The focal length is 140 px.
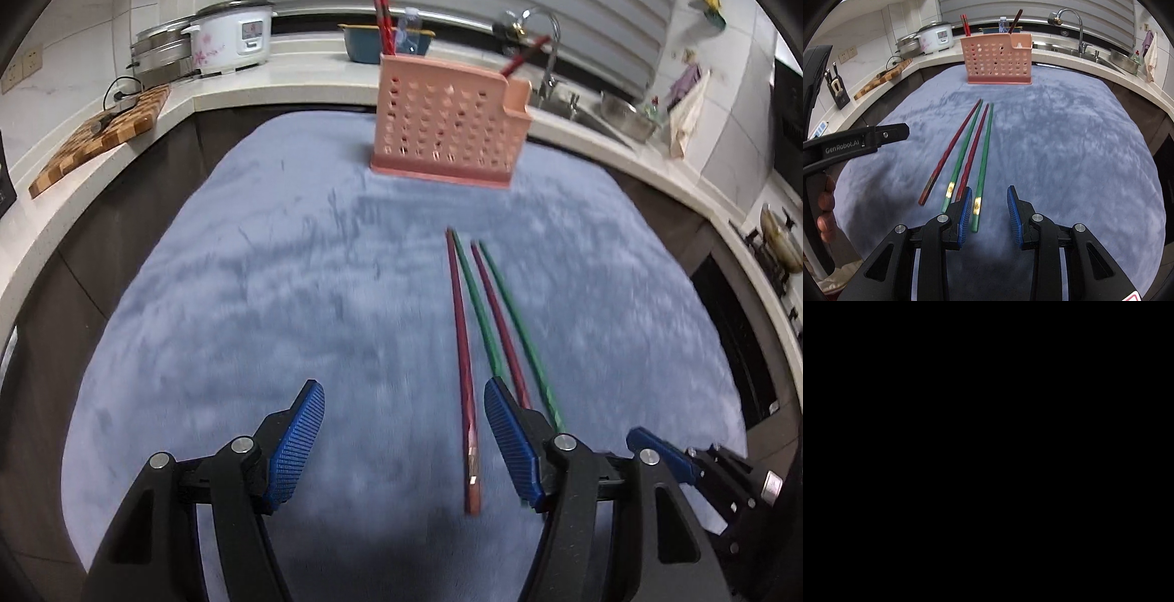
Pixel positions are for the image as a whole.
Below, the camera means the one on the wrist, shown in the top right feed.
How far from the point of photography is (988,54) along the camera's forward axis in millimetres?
303

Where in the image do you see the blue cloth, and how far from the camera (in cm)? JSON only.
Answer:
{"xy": [1070, 151], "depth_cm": 18.7}

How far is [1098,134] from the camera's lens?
20.0 centimetres

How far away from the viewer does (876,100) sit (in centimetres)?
45.1

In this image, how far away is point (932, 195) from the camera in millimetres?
170

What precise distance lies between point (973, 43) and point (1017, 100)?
0.649ft

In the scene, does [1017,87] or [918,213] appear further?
[1017,87]

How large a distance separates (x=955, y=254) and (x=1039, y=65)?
64.7 cm

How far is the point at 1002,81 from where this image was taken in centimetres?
35.3

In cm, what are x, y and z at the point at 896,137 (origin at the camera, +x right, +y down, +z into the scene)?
(-9.2, -1.8, 12.1)

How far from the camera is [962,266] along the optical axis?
0.113m

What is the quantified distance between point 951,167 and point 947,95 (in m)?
0.236

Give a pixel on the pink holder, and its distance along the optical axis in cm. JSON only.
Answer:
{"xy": [997, 62], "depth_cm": 31.4}

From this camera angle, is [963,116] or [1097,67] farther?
[1097,67]

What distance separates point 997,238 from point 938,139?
0.587 feet

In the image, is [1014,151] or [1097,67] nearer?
[1014,151]

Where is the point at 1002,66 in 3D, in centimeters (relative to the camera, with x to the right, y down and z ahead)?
(3.4, -23.1, 31.9)

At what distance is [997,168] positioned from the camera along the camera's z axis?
0.610ft

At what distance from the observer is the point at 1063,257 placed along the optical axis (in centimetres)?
10.3
